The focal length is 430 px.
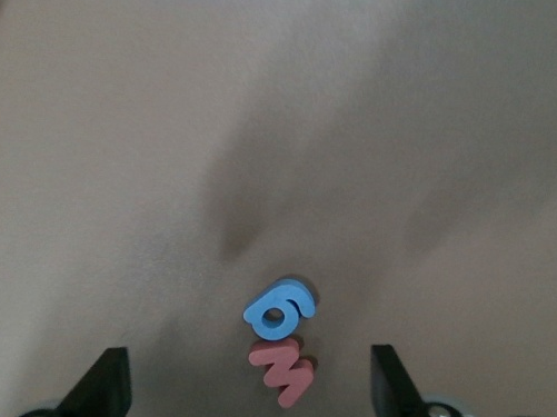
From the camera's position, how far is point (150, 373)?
232mm

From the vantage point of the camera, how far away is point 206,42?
19.4cm

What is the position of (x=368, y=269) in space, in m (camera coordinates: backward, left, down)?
(-0.213, -0.044, 0.030)

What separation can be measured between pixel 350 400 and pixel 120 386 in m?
0.131

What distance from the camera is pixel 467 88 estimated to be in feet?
0.630

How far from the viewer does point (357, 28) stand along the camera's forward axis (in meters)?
0.189

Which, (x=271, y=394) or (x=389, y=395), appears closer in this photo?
(x=389, y=395)

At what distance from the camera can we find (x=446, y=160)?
0.654 feet

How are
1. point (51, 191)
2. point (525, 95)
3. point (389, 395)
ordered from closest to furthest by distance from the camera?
point (389, 395) → point (525, 95) → point (51, 191)

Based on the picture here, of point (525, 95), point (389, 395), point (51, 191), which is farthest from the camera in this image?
point (51, 191)

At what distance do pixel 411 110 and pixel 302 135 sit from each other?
0.167 ft

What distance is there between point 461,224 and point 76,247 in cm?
19.2

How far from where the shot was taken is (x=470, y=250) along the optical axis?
0.682ft

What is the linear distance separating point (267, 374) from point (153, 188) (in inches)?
4.28

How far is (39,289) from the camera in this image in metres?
0.225

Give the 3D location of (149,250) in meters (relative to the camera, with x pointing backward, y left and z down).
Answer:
(-0.217, 0.065, 0.021)

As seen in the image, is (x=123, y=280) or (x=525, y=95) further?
(x=123, y=280)

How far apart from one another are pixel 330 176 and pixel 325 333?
0.081 m

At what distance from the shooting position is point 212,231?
0.213m

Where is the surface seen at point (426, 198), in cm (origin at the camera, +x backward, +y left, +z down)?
(-20.4, -7.0, -0.5)

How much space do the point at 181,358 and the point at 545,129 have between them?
21.1cm

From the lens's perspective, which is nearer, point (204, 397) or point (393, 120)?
point (393, 120)

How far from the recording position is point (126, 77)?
0.655 feet
